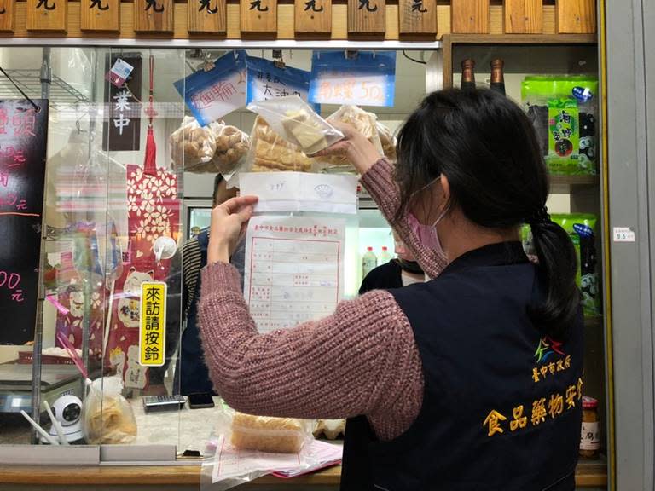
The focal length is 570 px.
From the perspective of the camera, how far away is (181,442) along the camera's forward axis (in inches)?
63.9

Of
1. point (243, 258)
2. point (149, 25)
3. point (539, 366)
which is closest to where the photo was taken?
point (539, 366)

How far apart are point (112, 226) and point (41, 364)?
46 centimetres

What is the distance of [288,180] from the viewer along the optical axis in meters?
1.38

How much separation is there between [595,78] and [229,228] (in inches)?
50.2

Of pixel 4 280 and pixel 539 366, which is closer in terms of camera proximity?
pixel 539 366

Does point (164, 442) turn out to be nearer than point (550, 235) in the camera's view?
No

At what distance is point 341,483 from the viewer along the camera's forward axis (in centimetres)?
97

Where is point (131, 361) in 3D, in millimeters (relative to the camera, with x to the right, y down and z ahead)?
(-551, 325, 1608)

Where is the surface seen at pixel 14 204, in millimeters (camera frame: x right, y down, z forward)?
(-925, -122, 1687)

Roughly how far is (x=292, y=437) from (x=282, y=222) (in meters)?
0.56

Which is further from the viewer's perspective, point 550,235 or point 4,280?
point 4,280

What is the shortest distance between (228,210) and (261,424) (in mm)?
556

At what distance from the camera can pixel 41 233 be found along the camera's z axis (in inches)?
66.4

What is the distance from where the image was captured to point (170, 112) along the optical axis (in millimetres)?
1659

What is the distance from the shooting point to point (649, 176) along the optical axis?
5.29 feet

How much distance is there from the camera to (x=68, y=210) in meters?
1.71

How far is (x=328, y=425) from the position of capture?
1.61 meters

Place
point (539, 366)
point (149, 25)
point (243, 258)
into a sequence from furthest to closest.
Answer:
point (149, 25) → point (243, 258) → point (539, 366)

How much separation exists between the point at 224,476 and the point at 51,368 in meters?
0.68

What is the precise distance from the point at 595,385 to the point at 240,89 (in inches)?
55.6

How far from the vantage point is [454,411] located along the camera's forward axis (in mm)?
780

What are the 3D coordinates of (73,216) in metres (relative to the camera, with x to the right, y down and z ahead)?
(-0.76, -0.09, 1.71)
